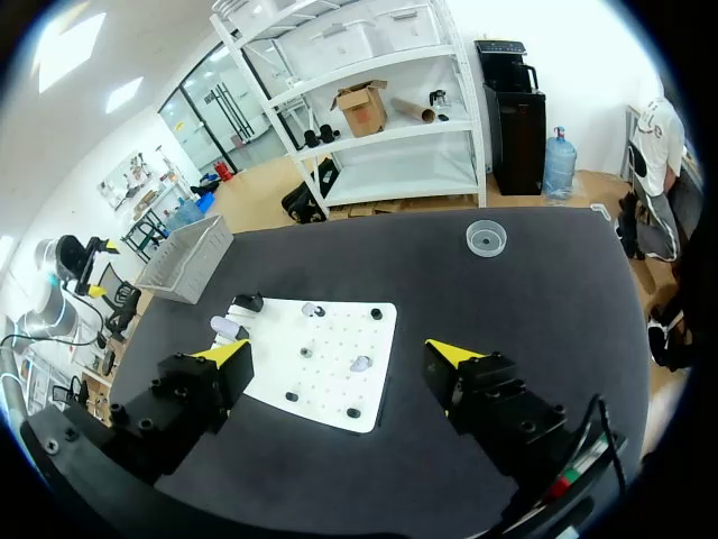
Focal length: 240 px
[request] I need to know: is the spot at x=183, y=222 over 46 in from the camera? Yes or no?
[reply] yes
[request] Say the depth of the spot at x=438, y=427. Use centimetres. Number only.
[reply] 18.0
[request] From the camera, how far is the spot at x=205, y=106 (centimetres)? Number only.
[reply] 271.7
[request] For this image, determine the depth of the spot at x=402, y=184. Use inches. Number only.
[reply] 59.1
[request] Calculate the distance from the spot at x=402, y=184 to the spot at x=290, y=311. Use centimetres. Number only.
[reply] 138.1
